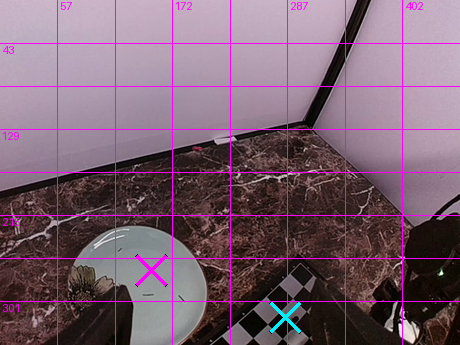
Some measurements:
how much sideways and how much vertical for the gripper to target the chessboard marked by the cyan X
Right: 10.1 centimetres / down: 27.1 centimetres

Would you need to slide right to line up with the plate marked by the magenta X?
No

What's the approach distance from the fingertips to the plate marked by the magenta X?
About 20.6 centimetres

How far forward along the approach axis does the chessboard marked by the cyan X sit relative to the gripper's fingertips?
About 15.6 centimetres

